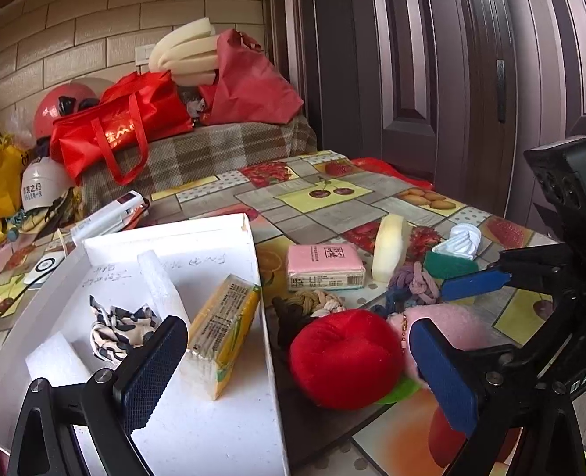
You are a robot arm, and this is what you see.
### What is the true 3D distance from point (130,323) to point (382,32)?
Around 1010 mm.

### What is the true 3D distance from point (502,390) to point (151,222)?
Around 511 mm.

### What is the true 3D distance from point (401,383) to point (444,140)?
Around 734 mm.

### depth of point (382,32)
Around 681 mm.

